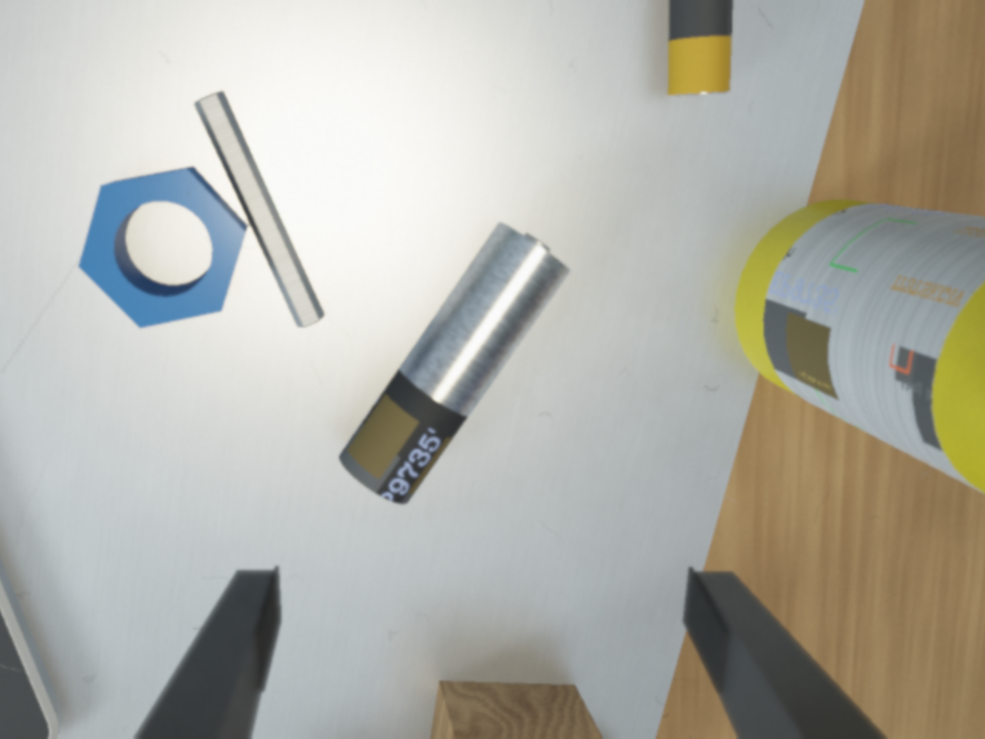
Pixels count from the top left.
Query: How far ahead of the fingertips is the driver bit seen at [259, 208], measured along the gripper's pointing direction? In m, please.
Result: About 0.095 metres
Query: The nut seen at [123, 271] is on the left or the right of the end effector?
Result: Left
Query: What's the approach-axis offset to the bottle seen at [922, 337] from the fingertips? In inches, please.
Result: About 1.9 inches
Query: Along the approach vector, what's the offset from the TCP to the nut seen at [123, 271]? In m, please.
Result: About 0.082 metres
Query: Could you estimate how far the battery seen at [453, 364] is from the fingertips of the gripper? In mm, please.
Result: About 86 millimetres
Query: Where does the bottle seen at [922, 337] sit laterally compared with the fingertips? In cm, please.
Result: Right: 8.5 centimetres
